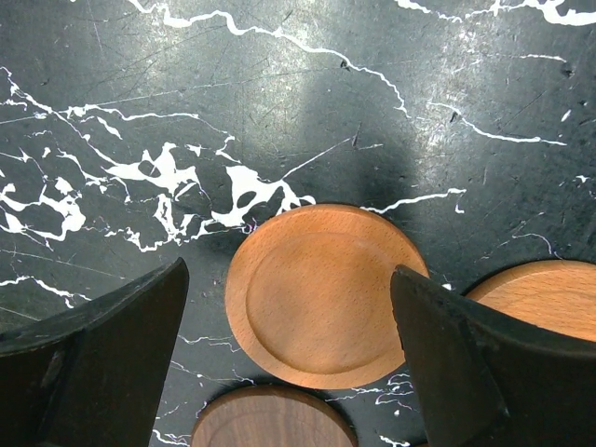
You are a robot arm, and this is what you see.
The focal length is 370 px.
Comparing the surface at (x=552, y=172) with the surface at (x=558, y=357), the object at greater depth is the surface at (x=552, y=172).
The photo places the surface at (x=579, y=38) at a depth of 125 millimeters.
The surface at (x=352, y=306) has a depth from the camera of 158 millimeters.
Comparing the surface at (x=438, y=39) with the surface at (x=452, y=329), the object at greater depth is the surface at (x=438, y=39).
